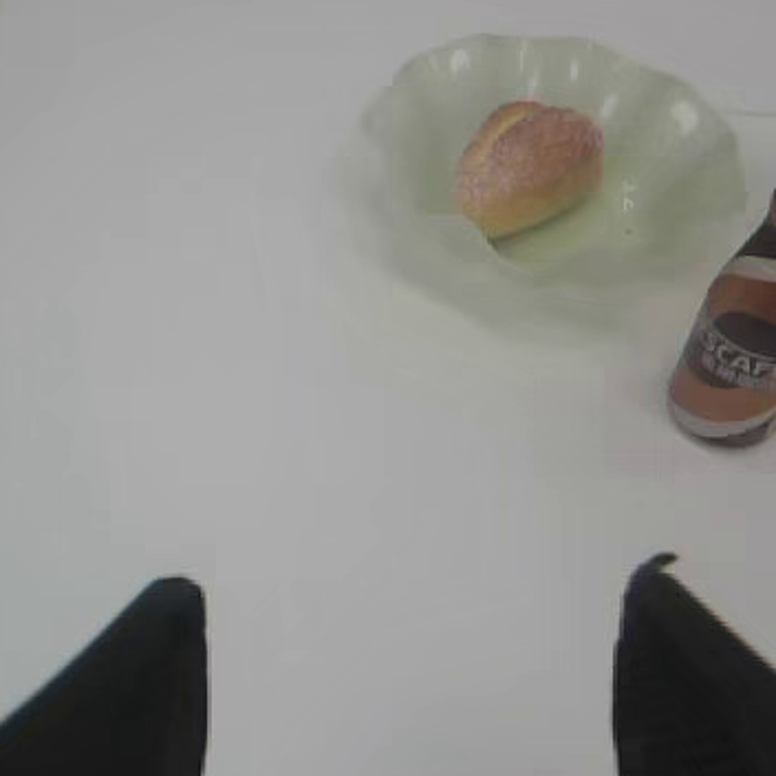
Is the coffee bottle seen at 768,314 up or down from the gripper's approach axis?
down
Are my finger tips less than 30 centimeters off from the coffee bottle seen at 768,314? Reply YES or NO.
NO
